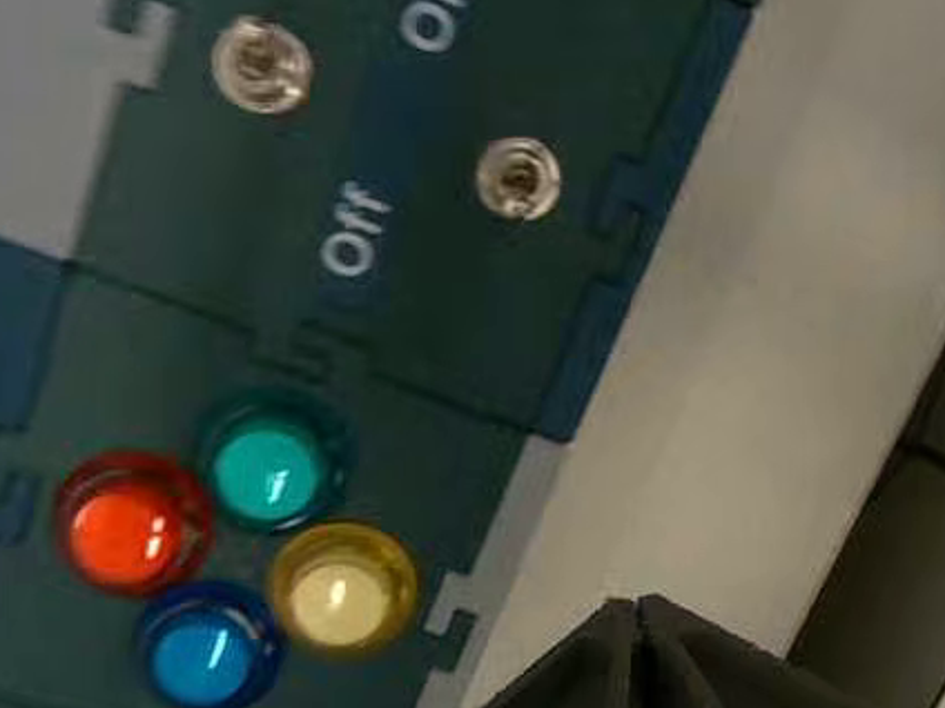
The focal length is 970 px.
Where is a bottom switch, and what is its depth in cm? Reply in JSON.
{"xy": [518, 177], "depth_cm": 20.1}
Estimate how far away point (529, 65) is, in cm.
19.6
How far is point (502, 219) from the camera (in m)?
0.20
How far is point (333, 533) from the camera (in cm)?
21.8
